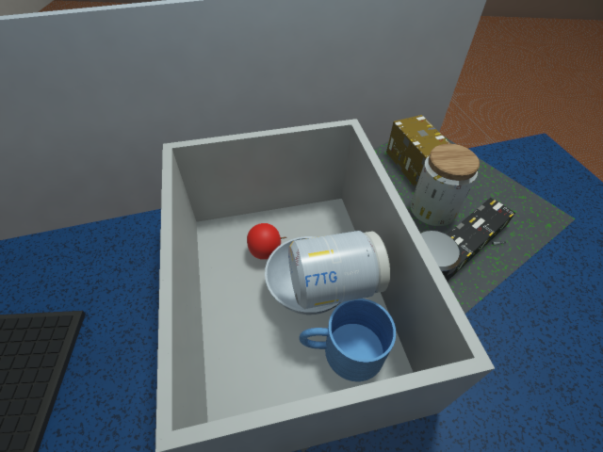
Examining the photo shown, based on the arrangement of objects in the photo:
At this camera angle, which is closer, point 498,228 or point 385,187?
point 385,187

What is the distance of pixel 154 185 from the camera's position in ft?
3.55

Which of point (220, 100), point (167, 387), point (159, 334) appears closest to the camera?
point (167, 387)

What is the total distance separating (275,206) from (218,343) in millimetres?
267

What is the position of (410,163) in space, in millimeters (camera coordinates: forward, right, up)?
(715, 214, 123)

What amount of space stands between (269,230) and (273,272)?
2.64 inches

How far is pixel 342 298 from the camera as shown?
1.465ft

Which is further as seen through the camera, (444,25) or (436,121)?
(436,121)

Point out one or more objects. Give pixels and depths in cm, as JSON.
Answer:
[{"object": "jar", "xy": [338, 268], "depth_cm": 42.9}, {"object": "box", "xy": [413, 145], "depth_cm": 69.0}, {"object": "mug", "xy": [356, 338], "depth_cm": 51.9}]

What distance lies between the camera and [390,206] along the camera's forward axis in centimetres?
47.4

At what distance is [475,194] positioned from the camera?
714 millimetres

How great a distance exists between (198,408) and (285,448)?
4.24 inches

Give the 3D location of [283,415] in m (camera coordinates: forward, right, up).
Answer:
(0.307, -0.015, -0.160)

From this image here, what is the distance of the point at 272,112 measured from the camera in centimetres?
101.1

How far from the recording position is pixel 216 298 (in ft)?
1.84

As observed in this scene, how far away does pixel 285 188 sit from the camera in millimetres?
646

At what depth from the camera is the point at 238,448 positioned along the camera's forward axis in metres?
0.35

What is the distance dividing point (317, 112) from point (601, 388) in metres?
0.86
